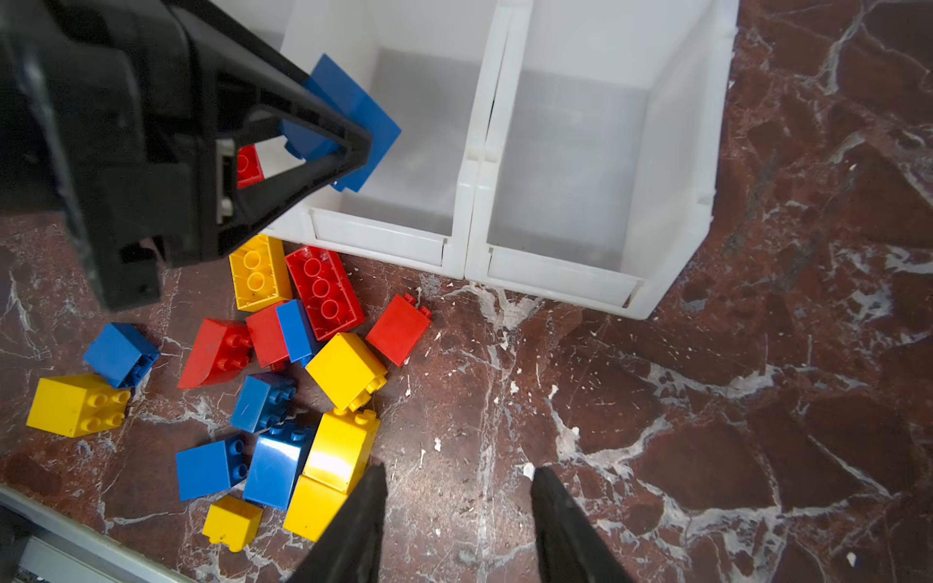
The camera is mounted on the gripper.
What is the separation between the fingertips and the red lego at 403,322? Answer: My estimate: 0.150 m.
Is the blue brick at 267,391 positioned less than 0.3 m from the arm's fingertips? Yes or no? Answer: yes
Horizontally speaking, is the yellow brick at 79,405 right of the tool tip? Yes or no? Answer: no
distance from fingertips to the blue lego at 121,355? Answer: I estimate 0.299 m.
How far forward must the end effector still travel before its fingertips draw even with the yellow brick at 79,405? Answer: I'd say 0.115 m.
